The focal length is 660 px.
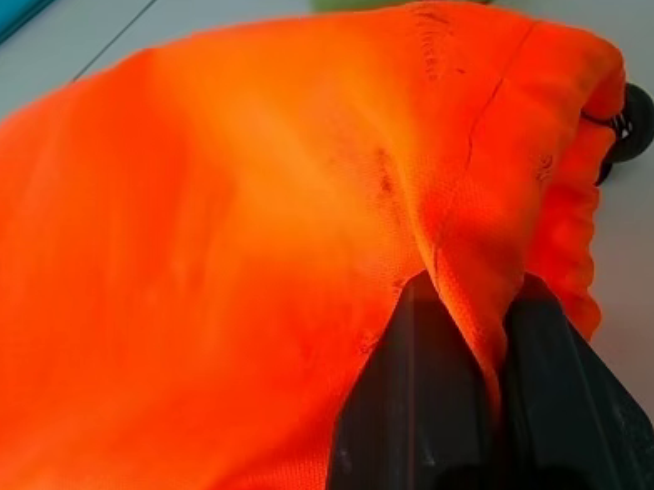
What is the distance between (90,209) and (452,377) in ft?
0.380

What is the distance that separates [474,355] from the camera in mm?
70

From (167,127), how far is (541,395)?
0.392 feet

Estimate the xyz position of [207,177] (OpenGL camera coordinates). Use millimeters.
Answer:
(-26, 15, -151)

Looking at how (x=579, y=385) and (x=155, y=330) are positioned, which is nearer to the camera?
(x=579, y=385)

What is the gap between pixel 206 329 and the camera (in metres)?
0.134

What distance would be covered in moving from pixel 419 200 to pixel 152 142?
3.76 inches

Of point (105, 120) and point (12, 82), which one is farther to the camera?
point (12, 82)

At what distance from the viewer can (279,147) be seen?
0.133 metres

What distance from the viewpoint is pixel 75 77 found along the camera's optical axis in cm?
29.5

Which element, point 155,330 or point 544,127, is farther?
point 155,330

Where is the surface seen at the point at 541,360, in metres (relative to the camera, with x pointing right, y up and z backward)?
(0.022, -0.012, -0.067)

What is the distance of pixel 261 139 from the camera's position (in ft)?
0.451

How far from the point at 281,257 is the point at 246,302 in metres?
0.011

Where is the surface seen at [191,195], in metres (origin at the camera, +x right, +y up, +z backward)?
(-0.030, 0.011, -0.152)

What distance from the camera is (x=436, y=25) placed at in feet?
0.355

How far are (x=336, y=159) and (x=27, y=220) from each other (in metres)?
0.085

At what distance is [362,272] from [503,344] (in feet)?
0.145

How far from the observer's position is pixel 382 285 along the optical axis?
108mm

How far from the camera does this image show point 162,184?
0.511 ft

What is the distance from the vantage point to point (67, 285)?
155mm

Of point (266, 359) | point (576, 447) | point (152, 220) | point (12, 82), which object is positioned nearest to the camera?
point (576, 447)

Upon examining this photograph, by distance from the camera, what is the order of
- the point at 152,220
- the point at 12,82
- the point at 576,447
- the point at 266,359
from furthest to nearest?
the point at 12,82 → the point at 152,220 → the point at 266,359 → the point at 576,447
